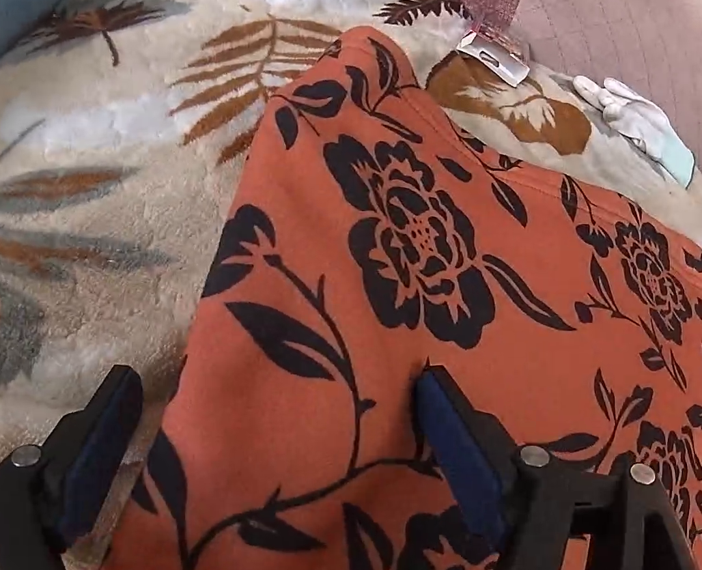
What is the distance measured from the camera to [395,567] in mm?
94

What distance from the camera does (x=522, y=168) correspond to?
20.5 cm

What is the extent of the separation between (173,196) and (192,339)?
0.084 meters

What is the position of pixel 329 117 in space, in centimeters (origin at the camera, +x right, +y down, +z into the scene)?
(-0.6, -5.6, 13.3)

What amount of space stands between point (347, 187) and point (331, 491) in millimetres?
86

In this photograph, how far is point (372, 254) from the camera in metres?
0.124

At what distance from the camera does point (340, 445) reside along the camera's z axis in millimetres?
97

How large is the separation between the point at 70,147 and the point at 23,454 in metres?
0.144

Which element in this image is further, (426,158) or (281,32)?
(281,32)

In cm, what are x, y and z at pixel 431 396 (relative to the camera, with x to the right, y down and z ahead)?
(2.2, 2.9, 10.8)

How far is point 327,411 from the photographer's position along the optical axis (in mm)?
98

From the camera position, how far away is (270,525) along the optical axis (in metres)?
0.081

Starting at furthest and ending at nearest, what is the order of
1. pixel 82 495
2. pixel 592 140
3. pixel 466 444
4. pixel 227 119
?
pixel 592 140 → pixel 227 119 → pixel 466 444 → pixel 82 495

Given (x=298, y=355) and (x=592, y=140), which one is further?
(x=592, y=140)

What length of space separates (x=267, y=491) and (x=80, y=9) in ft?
0.982

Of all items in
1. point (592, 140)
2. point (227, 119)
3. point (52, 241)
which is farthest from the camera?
point (592, 140)

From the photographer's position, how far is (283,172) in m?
0.115

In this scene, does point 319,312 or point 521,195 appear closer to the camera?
point 319,312

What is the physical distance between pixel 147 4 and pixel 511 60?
28.6 centimetres

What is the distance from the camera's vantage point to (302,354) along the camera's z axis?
0.325 ft

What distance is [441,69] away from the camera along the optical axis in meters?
0.259

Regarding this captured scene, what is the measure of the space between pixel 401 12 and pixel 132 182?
0.880ft

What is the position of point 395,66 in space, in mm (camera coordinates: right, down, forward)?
(22, -90, 158)
